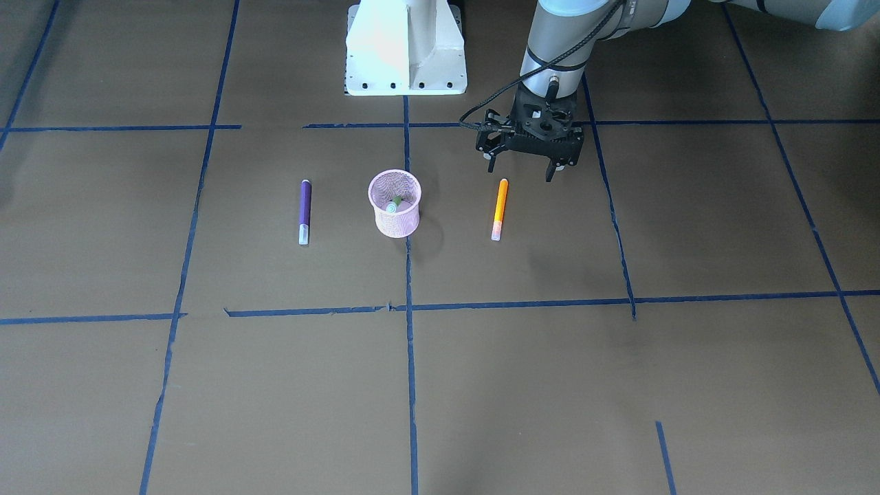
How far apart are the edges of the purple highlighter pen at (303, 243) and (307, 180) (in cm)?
13.0
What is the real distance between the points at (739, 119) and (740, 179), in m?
0.165
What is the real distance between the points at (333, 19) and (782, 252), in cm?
108.1
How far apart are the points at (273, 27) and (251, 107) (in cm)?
23.0
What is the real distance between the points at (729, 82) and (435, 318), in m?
0.877
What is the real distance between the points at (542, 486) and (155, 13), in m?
1.272
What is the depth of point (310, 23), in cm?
111.1
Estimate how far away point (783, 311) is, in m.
0.862
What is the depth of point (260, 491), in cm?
70.8
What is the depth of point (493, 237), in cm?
89.6
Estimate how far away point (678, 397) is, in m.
0.788
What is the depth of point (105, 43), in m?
1.055
